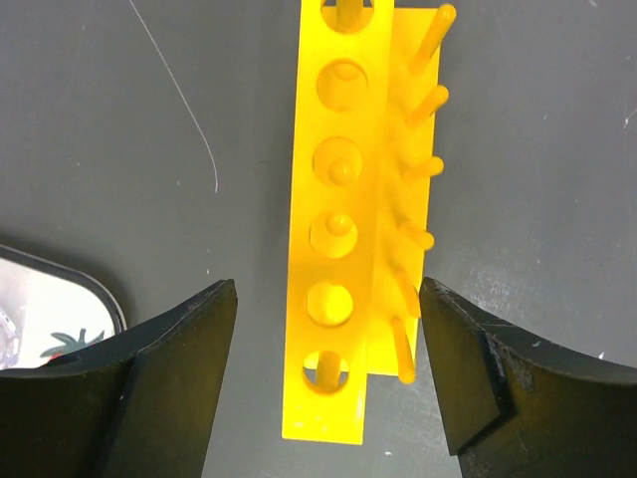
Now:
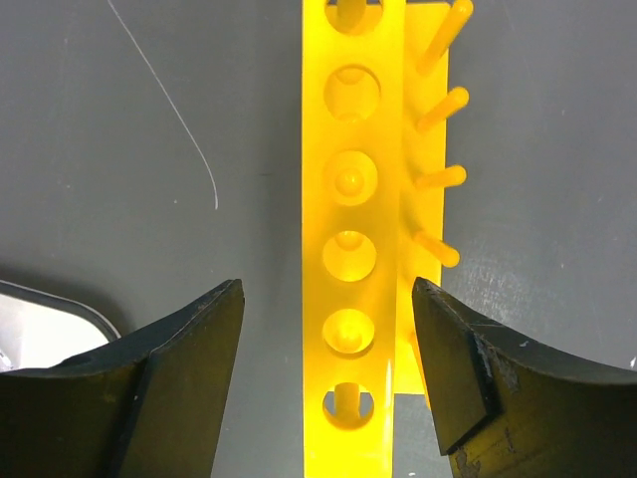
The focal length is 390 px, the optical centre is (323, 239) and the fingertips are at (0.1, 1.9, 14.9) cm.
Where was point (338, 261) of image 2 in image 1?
[322, 239]
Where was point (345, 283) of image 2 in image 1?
[328, 259]
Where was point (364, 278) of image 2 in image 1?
[346, 255]
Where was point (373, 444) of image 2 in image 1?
[347, 409]
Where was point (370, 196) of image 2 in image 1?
[355, 182]
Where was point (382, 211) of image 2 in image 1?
[365, 195]
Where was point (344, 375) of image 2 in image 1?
[322, 344]
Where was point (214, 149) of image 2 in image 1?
[217, 136]
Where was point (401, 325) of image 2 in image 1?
[382, 305]
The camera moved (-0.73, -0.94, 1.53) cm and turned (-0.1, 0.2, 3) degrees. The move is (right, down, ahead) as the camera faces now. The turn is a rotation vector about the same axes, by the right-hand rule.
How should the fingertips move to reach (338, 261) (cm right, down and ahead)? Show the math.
Same point in image 1: (322, 239)
Lens distortion: small
With the camera's turn undone = (322, 239) rotated by (0.1, -0.2, -3) degrees = (321, 238)
Parallax in y = 238 - 261 = -23 px
Pixels from centre = 238 - 239 = -1 px
Depth = (focal length * move down - pixels from centre * move ahead) / parallax = (390 * (-0.94) - (-1) * 1.53) / (-23) = (-366.6 - (-1.53)) / (-23) = -365.07 / (-23) = 15.9 cm
Right of the camera = (x - centre x) * depth / focal length = (338 - 323) * 15.9 / 390 = 0.6 cm
Down from the camera = (y - centre y) * depth / focal length = (261 - 239) * 15.9 / 390 = 0.9 cm
From the fingertips = (right, down, depth) - fingertips = (0.6, 0.9, 15.9) - (0.1, 1.9, 14.9) = (0.5, -1.0, 1.0) cm
If I closed now, would that point be between the fingertips? maybe
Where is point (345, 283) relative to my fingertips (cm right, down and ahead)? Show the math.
Same point in image 1: (328, 259)
Lens distortion: small
With the camera's turn undone = (328, 259) rotated by (0.1, -0.2, -3) degrees = (328, 258)
Parallax in y = 258 - 283 = -25 px
Pixels from centre = 258 - 239 = 19 px
Depth = (focal length * move down - pixels from centre * move ahead) / parallax = (390 * (-0.94) - 19 * 1.53) / (-25) = (-366.6 - 29.07) / (-25) = -395.67 / (-25) = 15.8 cm
Right of the camera = (x - centre x) * depth / focal length = (345 - 323) * 15.8 / 390 = 0.9 cm
Down from the camera = (y - centre y) * depth / focal length = (283 - 239) * 15.8 / 390 = 1.8 cm
From the fingertips = (right, down, depth) - fingertips = (0.9, 1.8, 15.8) - (0.1, 1.9, 14.9) = (0.8, -0.1, 0.9) cm
If I closed now, would that point be between the fingertips? maybe
